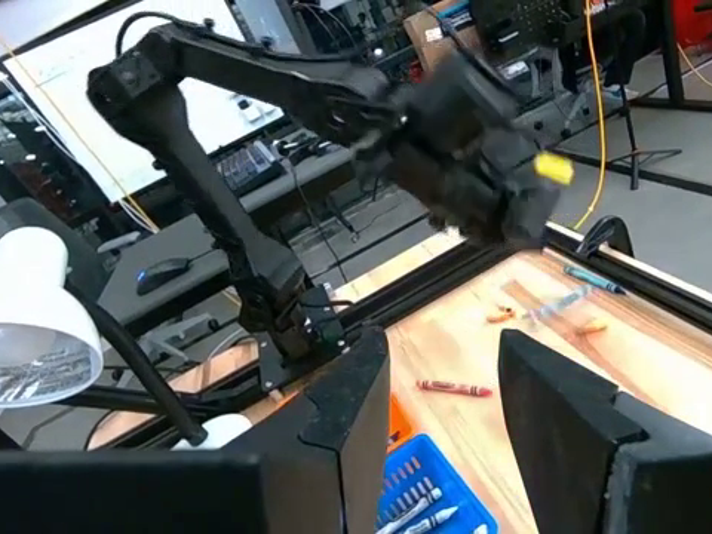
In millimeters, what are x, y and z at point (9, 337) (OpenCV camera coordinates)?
(-281, 58, 422)

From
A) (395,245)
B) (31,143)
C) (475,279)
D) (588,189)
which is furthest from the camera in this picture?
(31,143)

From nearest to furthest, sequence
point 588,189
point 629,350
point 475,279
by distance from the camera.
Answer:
point 629,350, point 475,279, point 588,189

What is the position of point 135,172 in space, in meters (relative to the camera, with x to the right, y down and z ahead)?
(-1.243, -0.537, 2.874)

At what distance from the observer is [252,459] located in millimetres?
36

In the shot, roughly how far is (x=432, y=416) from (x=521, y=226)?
0.217 m

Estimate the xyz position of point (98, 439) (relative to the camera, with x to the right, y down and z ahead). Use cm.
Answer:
(-37.6, 25.5, 74.7)

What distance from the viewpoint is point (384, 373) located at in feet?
0.280

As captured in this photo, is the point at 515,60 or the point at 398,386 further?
the point at 515,60

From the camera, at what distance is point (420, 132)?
407 millimetres

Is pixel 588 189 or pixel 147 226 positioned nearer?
pixel 588 189

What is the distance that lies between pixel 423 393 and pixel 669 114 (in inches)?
121.41

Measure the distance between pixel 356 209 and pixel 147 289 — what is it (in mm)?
2668

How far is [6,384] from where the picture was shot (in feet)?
1.495

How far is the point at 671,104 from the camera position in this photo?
279.4 cm

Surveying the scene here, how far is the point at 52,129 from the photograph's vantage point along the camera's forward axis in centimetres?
269.7

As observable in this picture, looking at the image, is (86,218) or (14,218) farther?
(86,218)

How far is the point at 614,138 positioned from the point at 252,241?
9.191ft

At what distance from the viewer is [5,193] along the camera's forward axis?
3.194 metres

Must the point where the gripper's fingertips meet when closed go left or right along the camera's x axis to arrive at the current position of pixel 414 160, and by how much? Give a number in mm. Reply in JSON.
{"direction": "right", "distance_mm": 30}

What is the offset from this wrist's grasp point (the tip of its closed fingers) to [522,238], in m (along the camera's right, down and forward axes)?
(0.124, -0.044, 0.300)

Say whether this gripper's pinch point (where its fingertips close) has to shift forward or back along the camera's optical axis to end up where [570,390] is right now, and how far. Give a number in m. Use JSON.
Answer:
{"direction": "back", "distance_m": 0.036}

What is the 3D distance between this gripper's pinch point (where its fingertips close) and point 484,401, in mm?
399

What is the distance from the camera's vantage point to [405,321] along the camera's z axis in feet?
2.158

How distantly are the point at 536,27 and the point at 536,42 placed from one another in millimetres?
61

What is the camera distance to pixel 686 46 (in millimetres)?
3146

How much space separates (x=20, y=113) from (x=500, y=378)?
3.670 meters
